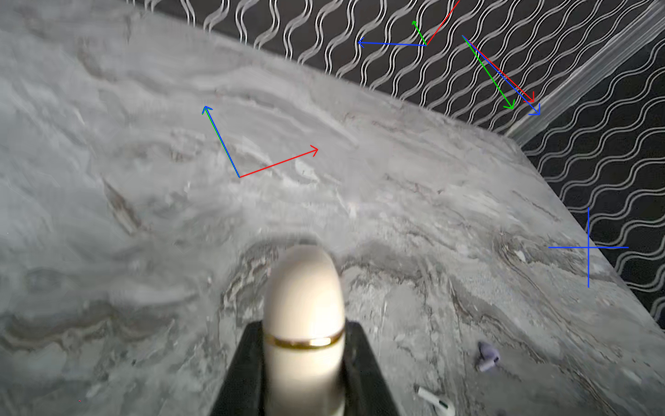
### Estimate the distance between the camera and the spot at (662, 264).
The spot at (662, 264) sits about 62.8 cm away.

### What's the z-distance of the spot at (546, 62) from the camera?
The camera is 68.1 cm from the spot at (546, 62).

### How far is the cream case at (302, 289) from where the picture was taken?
Depth: 8.3 cm.

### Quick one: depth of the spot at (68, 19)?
The camera is 28.9 cm from the spot at (68, 19).

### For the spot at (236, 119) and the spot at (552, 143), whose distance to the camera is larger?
The spot at (552, 143), by depth.

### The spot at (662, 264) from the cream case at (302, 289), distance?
Around 81.7 cm.

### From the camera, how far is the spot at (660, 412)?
Somewhere near 45.0 cm.

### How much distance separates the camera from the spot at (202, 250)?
The depth is 24.5 cm.

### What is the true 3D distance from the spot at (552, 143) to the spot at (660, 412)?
The distance is about 53.1 cm.

